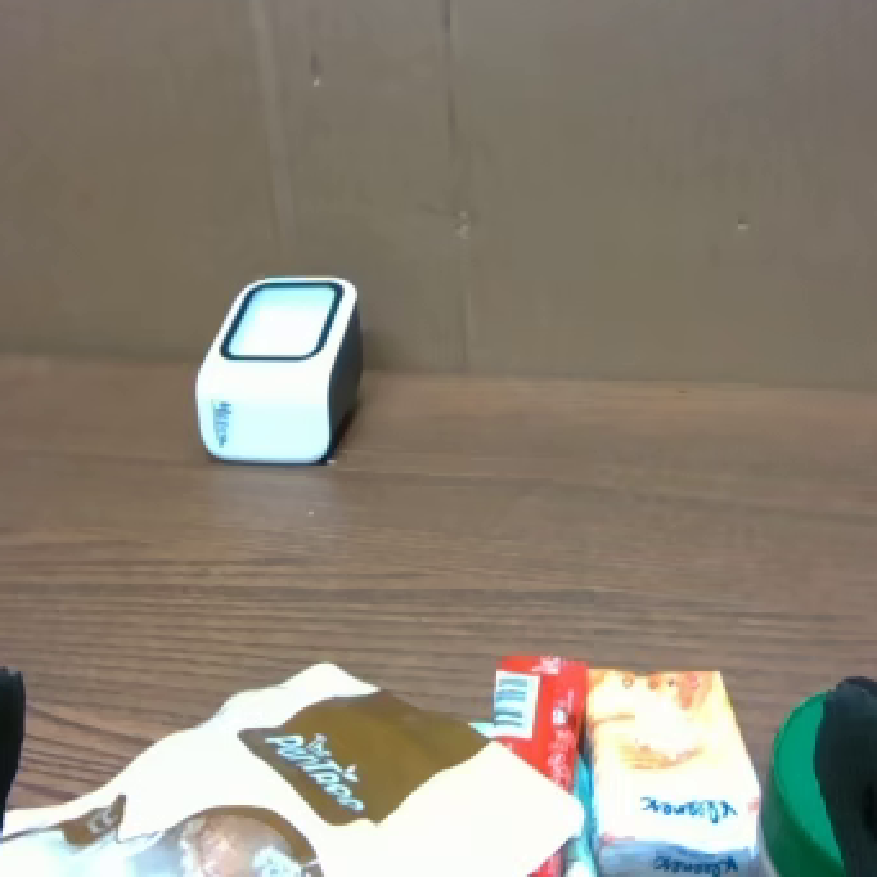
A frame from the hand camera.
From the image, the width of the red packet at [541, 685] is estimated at 0.029 m.
